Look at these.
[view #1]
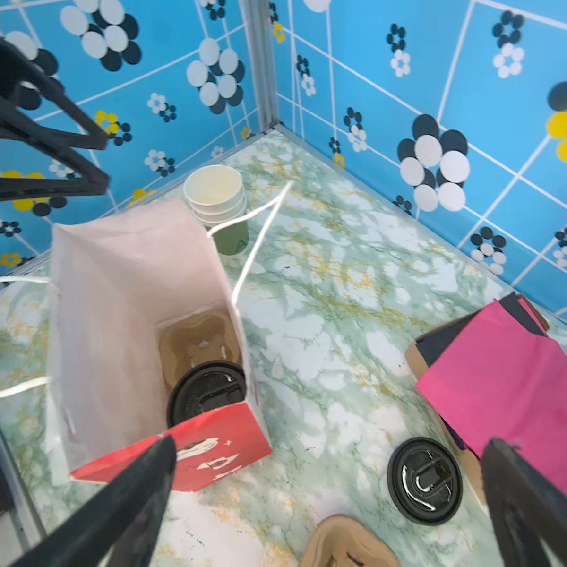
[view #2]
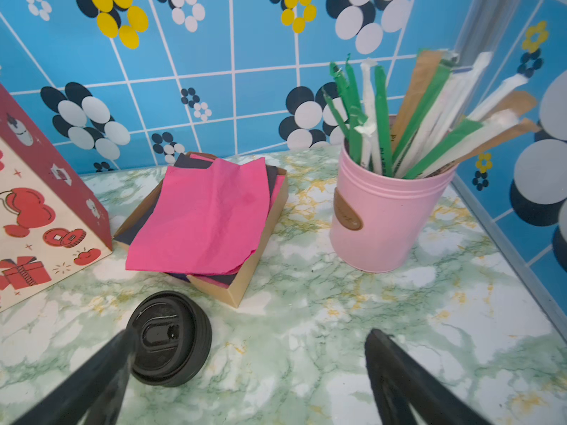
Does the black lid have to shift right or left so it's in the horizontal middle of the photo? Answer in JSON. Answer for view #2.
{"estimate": "right"}

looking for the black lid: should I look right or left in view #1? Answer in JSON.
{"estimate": "right"}

